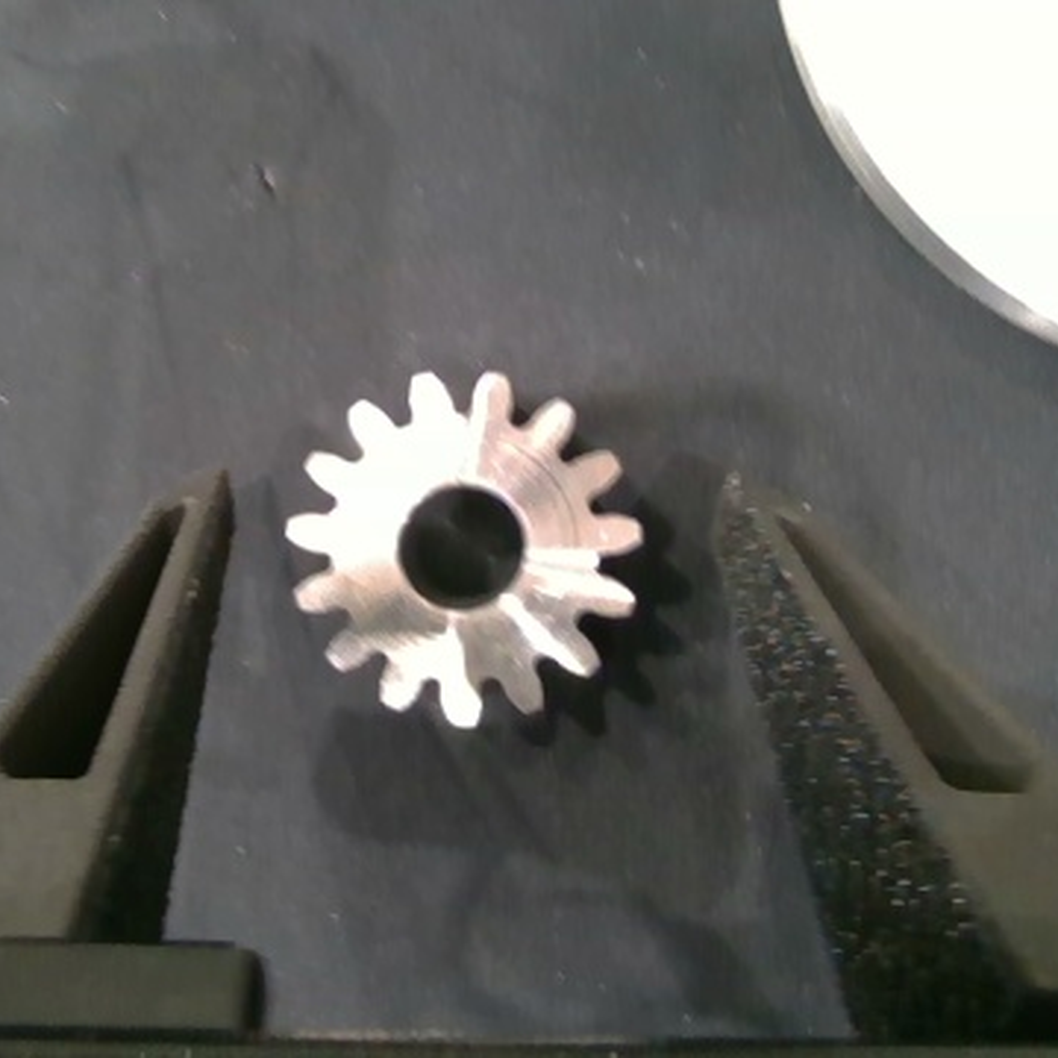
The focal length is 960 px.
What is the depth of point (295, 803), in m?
0.14
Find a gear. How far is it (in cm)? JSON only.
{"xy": [442, 612], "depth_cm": 11.7}
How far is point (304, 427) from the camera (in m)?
0.14
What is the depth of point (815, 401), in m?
0.13
